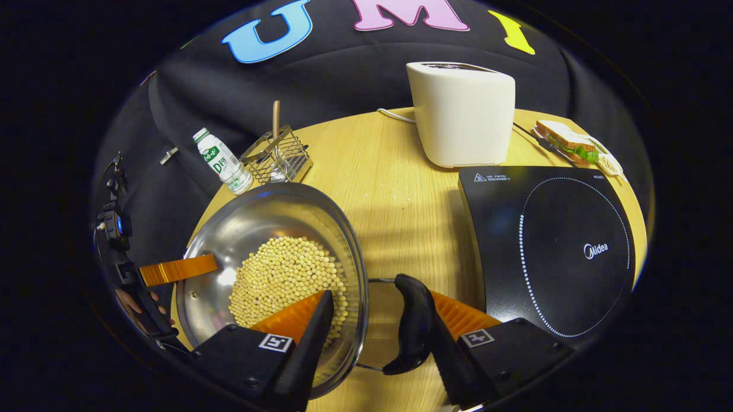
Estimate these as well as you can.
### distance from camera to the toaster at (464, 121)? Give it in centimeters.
20.4 cm

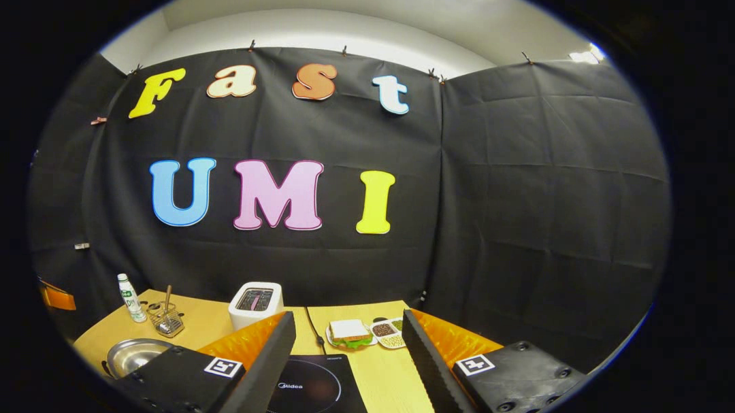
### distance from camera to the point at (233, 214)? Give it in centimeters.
78.6 cm

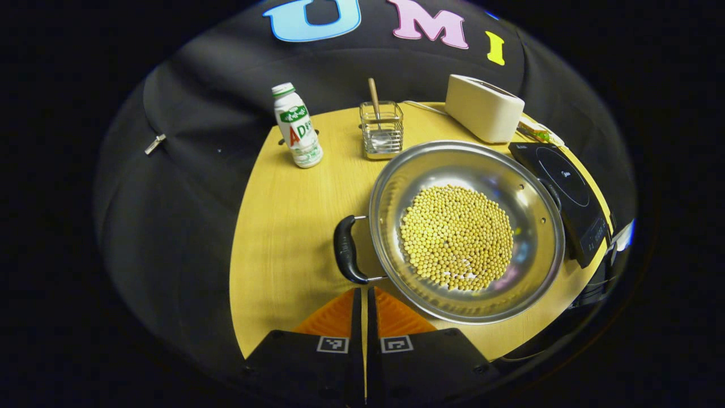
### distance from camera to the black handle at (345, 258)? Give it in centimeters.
15.1 cm

